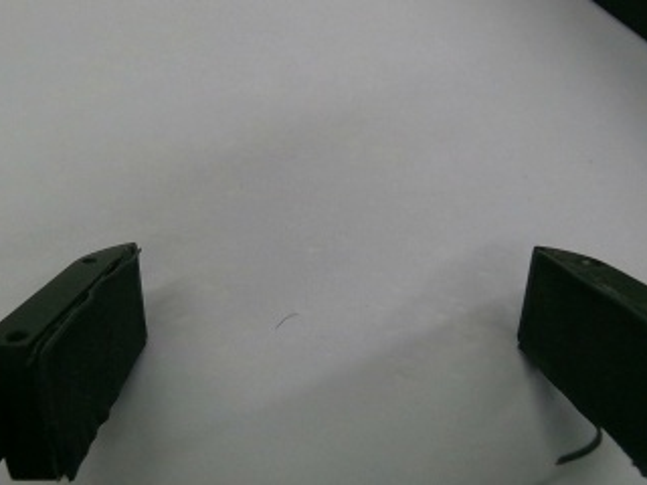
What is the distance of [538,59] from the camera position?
142 mm

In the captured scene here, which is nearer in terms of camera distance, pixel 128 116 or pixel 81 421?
pixel 81 421

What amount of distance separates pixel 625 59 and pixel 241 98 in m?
0.122

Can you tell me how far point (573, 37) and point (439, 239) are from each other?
9.2cm

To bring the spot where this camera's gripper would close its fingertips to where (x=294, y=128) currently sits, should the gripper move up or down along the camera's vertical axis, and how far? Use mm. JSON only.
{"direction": "up", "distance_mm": 39}

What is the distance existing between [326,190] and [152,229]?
4.6cm

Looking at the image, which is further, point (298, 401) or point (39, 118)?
point (39, 118)

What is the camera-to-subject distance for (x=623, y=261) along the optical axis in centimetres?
11.2

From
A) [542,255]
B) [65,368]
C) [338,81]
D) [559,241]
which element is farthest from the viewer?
[338,81]

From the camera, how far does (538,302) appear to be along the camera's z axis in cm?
8.6

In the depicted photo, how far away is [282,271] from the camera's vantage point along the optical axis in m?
0.104

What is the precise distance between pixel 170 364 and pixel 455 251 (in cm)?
7.2

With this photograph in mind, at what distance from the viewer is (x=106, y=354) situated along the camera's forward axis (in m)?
0.070

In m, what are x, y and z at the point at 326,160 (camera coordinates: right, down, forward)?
(0.001, -0.022, 0.120)

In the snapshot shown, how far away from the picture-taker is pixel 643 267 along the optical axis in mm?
111

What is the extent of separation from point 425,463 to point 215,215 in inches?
2.88

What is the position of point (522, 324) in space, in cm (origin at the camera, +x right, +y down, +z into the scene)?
(4.2, 1.7, 9.5)

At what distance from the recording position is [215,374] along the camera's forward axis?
93 millimetres

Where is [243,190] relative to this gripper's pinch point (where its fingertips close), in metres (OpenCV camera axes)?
(-0.023, -0.020, 0.001)

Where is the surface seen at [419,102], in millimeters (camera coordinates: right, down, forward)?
(28, -42, 131)

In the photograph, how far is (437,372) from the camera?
3.79 inches

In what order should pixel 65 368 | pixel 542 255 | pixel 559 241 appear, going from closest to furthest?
pixel 65 368 → pixel 542 255 → pixel 559 241

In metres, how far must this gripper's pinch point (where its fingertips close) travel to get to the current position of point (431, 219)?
0.028

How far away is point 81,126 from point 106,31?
0.041 metres

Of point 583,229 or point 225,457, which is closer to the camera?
point 225,457

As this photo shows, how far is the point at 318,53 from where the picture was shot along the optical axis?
13.8cm

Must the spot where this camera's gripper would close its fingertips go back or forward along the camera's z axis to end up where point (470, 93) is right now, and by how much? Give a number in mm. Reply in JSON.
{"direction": "forward", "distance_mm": 21}
